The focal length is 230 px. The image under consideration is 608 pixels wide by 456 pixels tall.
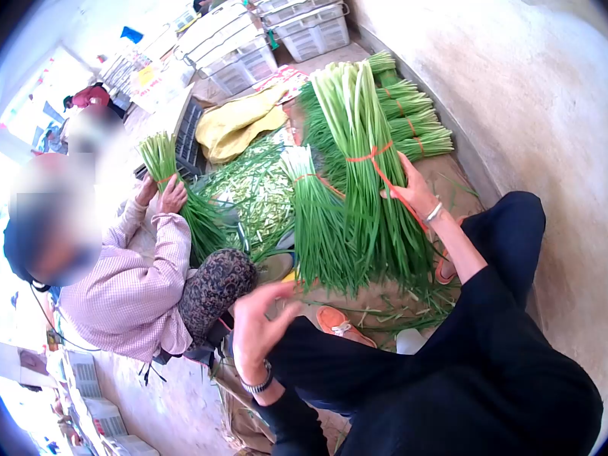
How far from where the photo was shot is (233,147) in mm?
1094

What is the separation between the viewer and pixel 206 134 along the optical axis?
105.8cm

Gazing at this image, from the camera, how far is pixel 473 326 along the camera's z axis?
11.16 inches

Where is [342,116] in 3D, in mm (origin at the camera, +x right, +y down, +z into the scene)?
(56, -167, 318)

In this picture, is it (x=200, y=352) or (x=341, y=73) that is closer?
(x=341, y=73)

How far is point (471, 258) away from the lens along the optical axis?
1.029 ft

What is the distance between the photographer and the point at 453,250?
343 mm

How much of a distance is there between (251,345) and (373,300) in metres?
0.570

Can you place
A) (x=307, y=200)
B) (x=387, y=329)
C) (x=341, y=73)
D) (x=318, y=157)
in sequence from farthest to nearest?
(x=318, y=157) → (x=307, y=200) → (x=387, y=329) → (x=341, y=73)

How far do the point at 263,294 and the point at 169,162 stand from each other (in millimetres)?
533

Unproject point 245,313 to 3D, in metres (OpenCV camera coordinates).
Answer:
(-0.079, 0.113, 0.292)

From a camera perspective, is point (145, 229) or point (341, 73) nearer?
point (341, 73)

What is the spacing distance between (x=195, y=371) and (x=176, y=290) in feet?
2.155

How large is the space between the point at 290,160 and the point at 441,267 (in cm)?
67.6

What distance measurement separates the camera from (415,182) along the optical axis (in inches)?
14.56

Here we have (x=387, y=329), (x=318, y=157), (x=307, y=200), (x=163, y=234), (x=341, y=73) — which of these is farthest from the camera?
(x=318, y=157)

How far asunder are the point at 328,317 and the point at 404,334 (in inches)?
10.43

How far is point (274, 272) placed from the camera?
0.848 metres

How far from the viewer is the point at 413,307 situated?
0.686 m

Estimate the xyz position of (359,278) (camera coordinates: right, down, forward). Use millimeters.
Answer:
(191, 172, 770)

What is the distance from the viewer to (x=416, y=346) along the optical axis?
0.525 meters

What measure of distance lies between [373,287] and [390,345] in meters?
0.212

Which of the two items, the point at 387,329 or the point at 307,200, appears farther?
the point at 307,200
